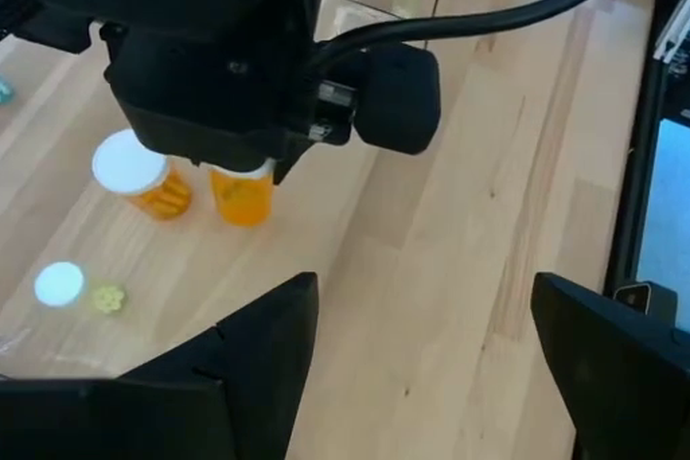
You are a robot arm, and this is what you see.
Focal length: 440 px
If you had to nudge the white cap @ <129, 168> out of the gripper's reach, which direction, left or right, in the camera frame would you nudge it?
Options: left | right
left
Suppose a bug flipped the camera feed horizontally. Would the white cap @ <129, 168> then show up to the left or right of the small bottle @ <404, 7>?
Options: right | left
right
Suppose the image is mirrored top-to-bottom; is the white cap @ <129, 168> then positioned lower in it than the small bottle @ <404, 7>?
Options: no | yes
no
